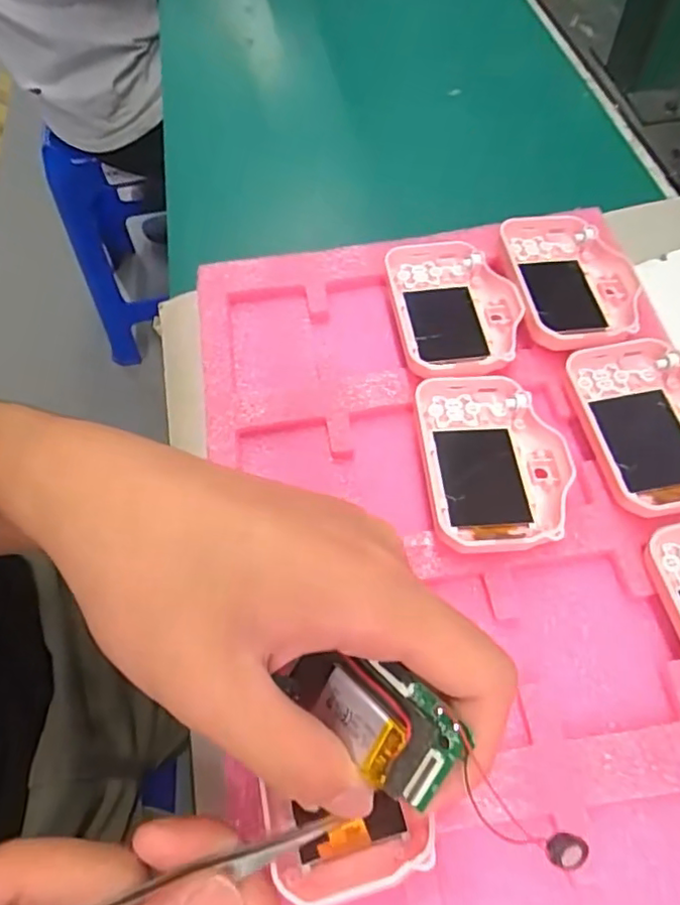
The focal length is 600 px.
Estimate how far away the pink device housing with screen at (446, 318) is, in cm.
30.6
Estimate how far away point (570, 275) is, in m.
0.304
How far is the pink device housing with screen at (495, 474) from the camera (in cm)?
26.2
